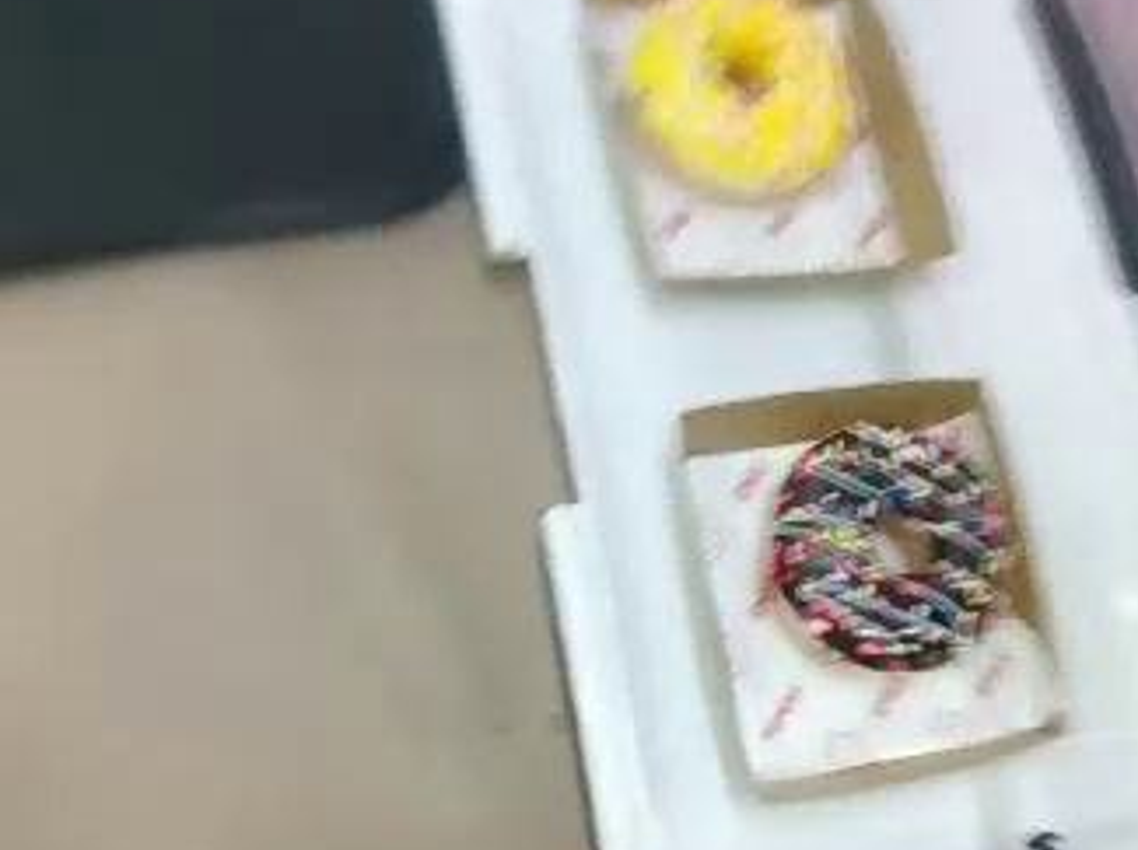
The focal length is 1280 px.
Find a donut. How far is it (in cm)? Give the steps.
Pixel: (873, 480)
Edges: (889, 428), (889, 669)
Apparent size = 669 - 428 = 241 px
Physical size ≈ 8.1 cm
Depth = focal length × physical size / apparent size = 1280 × 8.1 / 241 = 43.0 cm
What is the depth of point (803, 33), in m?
0.45
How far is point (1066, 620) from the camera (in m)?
0.42
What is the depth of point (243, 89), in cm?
46.9
